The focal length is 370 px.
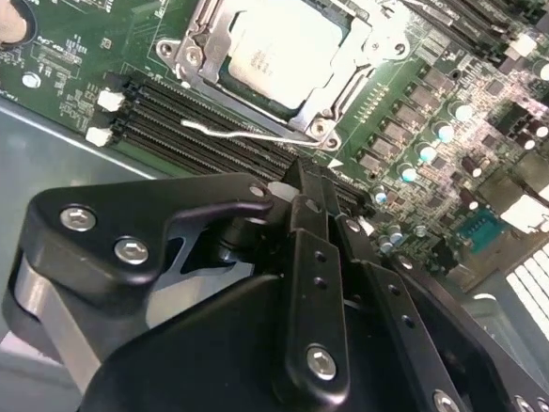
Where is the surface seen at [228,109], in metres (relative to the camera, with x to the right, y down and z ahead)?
(-0.023, -0.049, 0.188)

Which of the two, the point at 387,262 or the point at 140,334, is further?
the point at 387,262

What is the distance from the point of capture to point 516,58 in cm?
15.7

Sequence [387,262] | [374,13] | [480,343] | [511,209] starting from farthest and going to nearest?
[511,209] > [374,13] > [387,262] > [480,343]

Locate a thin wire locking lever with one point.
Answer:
(243, 134)

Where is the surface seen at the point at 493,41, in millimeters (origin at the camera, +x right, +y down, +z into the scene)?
(97, -73, 161)

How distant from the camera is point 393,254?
12.0cm

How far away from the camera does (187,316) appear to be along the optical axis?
69mm

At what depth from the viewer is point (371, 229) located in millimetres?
209

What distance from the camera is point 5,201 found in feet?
0.706

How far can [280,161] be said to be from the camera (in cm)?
20.4

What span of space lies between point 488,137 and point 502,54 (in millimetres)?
50

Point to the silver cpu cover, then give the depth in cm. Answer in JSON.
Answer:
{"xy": [355, 55], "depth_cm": 17.0}

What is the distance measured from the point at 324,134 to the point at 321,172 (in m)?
0.044

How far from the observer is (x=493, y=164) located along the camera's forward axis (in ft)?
0.671

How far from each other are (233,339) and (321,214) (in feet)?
0.193

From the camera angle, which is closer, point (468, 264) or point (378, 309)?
point (378, 309)

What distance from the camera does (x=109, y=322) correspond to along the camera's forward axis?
0.068 m

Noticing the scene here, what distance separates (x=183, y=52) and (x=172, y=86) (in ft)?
0.064
